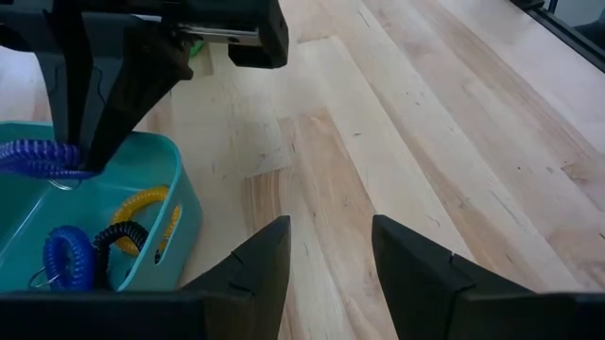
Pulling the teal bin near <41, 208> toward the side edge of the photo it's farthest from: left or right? right
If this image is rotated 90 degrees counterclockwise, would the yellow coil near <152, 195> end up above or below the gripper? below
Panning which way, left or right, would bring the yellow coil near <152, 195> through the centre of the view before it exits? left
